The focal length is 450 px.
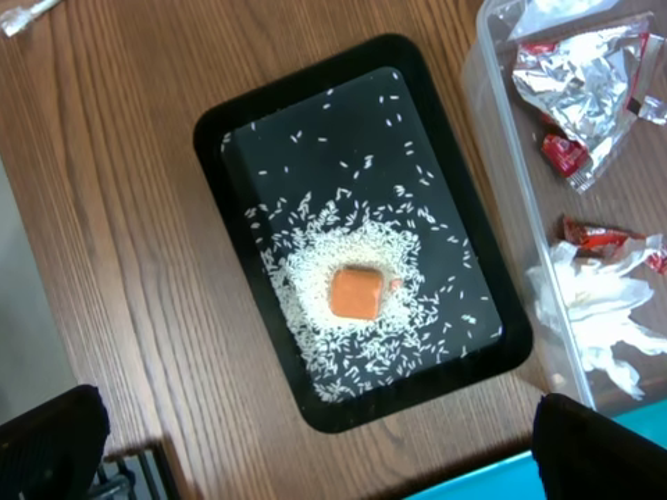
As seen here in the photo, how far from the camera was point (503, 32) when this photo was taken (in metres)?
0.337

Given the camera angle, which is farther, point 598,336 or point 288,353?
point 288,353

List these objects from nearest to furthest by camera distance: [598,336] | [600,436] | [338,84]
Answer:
1. [600,436]
2. [598,336]
3. [338,84]

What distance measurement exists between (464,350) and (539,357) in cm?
6.2

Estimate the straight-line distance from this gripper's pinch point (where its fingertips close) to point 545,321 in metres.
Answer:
0.288

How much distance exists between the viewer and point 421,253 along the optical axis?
377mm

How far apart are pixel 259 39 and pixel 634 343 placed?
1.256 feet

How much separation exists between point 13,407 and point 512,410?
1.425m

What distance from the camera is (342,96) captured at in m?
0.377

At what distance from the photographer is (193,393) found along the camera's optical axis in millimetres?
394

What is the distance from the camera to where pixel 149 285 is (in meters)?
0.393

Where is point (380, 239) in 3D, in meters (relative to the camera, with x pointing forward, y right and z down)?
(0.378, 0.038, -0.009)

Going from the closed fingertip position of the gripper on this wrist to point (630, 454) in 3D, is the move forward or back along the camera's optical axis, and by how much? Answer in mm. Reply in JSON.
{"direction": "back", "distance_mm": 26}

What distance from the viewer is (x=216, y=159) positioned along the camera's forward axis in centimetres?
38.3

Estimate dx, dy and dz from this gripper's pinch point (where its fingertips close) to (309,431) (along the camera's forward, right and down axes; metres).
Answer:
(0.295, -0.018, 0.123)

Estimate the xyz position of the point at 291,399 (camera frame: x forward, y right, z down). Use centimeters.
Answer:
(39.0, -3.7, 12.9)

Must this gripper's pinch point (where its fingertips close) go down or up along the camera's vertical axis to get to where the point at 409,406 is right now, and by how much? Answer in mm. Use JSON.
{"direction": "down", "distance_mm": 96}

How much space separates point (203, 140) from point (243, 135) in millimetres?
34

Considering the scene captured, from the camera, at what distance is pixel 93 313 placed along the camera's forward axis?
15.60 inches

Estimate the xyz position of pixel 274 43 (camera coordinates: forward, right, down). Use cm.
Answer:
(38.1, -5.0, -17.5)

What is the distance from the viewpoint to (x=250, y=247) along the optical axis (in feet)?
1.258

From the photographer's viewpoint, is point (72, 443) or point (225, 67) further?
point (225, 67)

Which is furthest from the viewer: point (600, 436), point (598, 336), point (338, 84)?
point (338, 84)

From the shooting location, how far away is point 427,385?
378 mm

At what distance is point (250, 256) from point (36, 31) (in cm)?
27.9

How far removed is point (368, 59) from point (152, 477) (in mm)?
398

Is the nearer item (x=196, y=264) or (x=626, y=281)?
(x=626, y=281)
